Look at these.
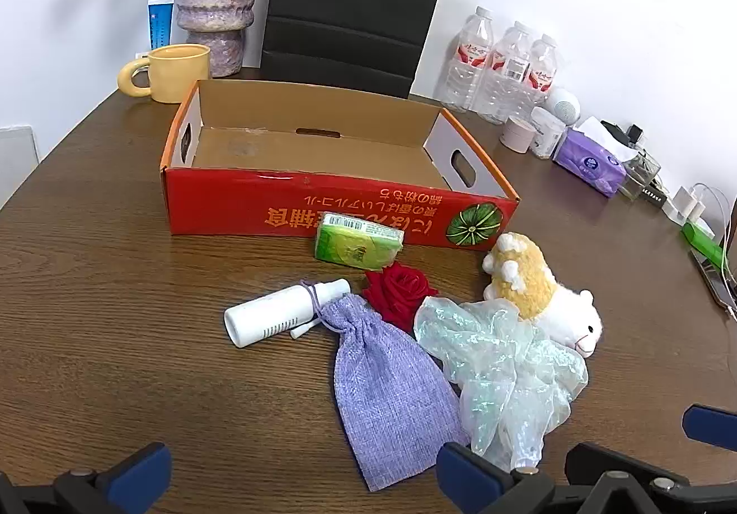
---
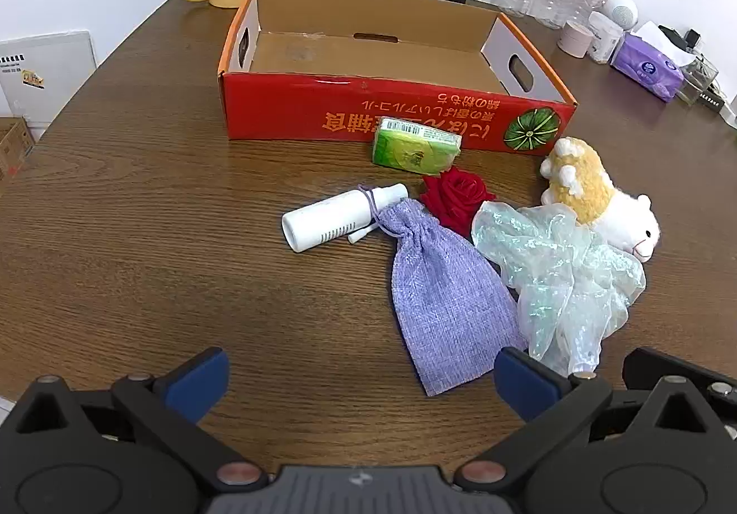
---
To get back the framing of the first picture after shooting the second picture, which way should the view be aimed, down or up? Up.
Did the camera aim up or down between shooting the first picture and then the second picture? Down.
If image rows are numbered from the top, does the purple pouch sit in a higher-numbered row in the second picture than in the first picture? No.
